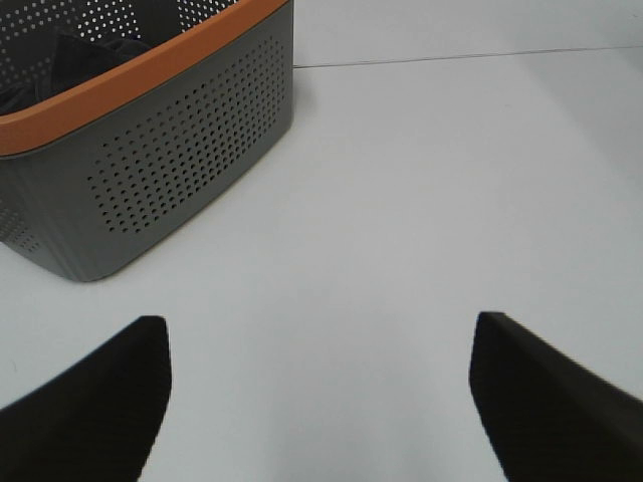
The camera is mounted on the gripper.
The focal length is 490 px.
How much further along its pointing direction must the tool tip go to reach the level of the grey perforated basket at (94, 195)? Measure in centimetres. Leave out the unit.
28.1
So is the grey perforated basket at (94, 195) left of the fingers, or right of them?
left
